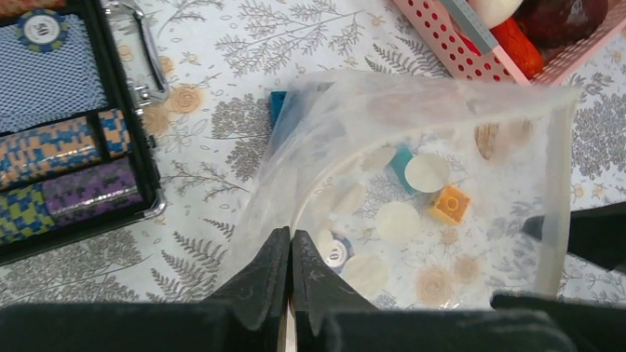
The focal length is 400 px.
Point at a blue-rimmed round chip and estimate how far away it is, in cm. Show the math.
Pixel: (43, 27)
Endpoints: (16, 30), (68, 30)
Span in the image = 68 - 16 = 52 px
Physical span ≈ 4.1 cm
Depth = focal length * physical span / span in the image = 400 * 4.1 / 52 = 31.5 cm
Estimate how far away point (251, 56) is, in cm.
40.5
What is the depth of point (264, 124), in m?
0.40
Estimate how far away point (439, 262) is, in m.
0.41
